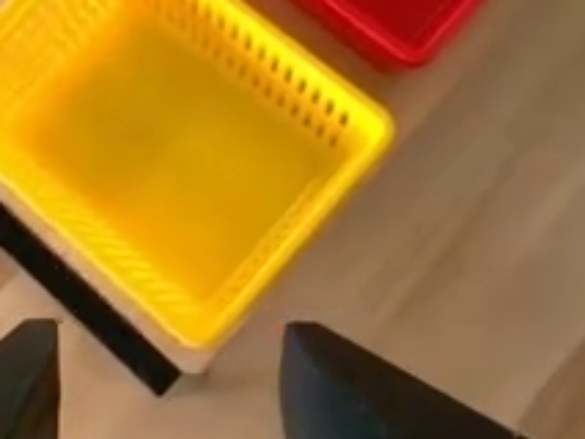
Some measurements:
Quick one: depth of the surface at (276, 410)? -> Around 0.430 m
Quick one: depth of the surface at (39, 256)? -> Around 0.265 m
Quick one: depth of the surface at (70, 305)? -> Around 0.261 m
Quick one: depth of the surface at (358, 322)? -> Around 0.439 m
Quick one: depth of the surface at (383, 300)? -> Around 0.441 m
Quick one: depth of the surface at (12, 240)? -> Around 0.266 m
